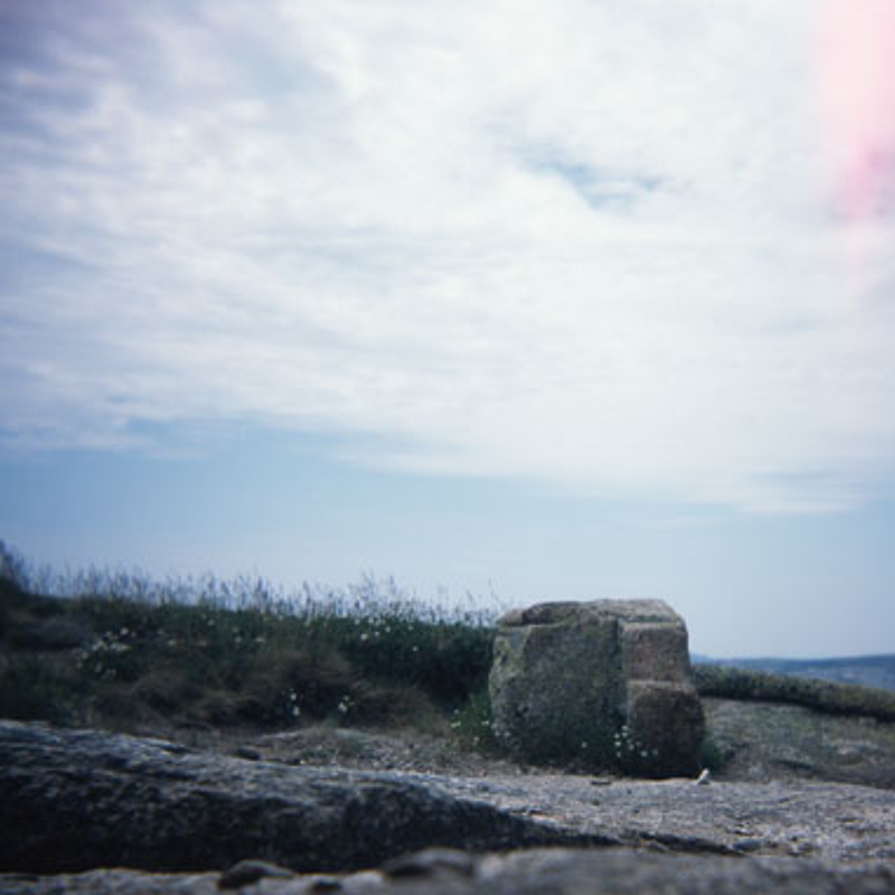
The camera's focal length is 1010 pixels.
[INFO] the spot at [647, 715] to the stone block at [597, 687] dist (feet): 0.8
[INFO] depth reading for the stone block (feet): 12.5
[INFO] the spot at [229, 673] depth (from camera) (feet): 14.1
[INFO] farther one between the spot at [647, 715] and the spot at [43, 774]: spot at [647, 715]
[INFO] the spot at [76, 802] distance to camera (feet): 5.6
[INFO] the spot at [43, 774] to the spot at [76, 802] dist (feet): 0.3
